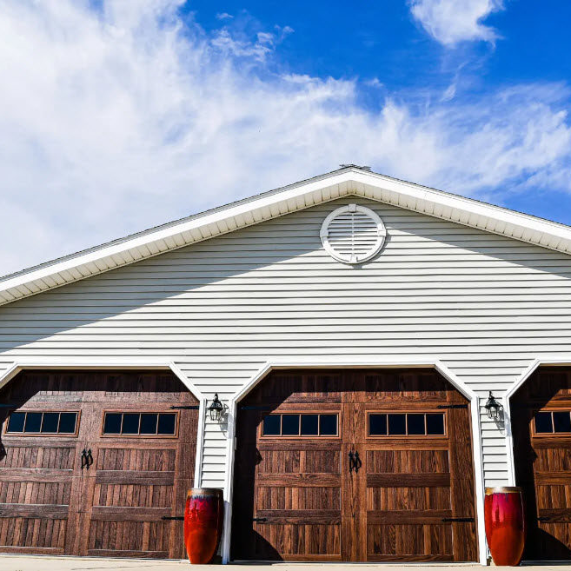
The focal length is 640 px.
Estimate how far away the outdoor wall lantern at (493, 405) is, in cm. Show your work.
Opposite edges: (490, 391), (497, 421)
Actual size ~ 34.8 cm
Size in pixels = sqrt((497 - 490)**2 + (421 - 391)**2) = 31 px
Depth = focal length * actual size / size in pixels = 640 * 34.8 / 31 = 718.5 cm
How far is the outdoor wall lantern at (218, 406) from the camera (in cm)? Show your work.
Opposite edges: (216, 393), (216, 423)
Actual size ~ 34.6 cm
Size in pixels = 423 - 393 = 30 px
Depth = focal length * actual size / size in pixels = 640 * 34.6 / 30 = 738.1 cm
